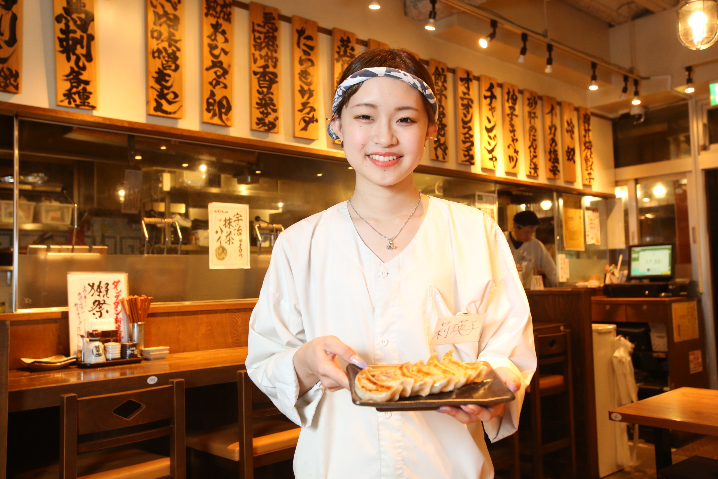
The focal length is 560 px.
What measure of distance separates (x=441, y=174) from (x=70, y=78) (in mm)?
2684

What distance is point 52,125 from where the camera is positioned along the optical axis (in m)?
2.78

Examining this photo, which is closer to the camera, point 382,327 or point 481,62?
point 382,327

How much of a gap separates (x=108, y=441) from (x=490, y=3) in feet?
13.9

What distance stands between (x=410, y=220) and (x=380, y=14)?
10.8ft

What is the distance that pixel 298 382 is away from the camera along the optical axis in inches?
43.2

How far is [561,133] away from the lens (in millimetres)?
5516

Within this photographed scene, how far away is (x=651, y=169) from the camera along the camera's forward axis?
19.1 ft

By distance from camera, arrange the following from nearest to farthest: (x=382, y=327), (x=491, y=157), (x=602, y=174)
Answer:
(x=382, y=327), (x=491, y=157), (x=602, y=174)

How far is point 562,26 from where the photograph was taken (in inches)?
211

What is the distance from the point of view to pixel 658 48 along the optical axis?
5555 mm

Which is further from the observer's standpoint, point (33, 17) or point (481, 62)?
point (481, 62)

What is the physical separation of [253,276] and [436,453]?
2.55m

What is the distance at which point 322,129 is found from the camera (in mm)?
3695

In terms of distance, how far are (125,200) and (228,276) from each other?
2.38ft

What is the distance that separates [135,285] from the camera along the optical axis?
3020 millimetres

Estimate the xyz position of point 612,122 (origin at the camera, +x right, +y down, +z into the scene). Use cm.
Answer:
(281, -130, 624)

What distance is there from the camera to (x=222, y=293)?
3342 mm

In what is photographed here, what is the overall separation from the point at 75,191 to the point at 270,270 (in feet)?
6.96

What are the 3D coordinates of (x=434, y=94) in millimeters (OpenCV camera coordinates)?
(158, -305, 1186)

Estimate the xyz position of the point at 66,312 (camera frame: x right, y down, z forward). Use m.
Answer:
(-1.42, 0.36, 2.74)

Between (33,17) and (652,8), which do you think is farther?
(652,8)

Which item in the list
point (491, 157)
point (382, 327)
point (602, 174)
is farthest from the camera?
point (602, 174)
